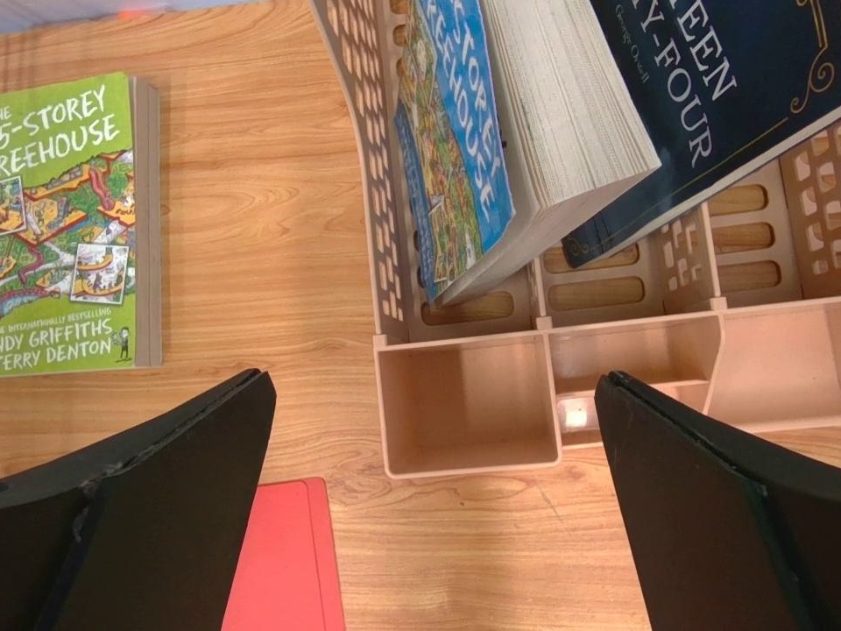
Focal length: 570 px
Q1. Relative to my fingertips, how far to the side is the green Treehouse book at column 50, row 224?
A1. left 25.6 cm

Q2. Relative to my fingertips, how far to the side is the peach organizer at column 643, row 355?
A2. right 12.6 cm

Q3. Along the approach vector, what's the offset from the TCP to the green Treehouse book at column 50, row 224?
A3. 20.3 cm

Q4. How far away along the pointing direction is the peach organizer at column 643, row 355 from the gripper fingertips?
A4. 11.2 cm

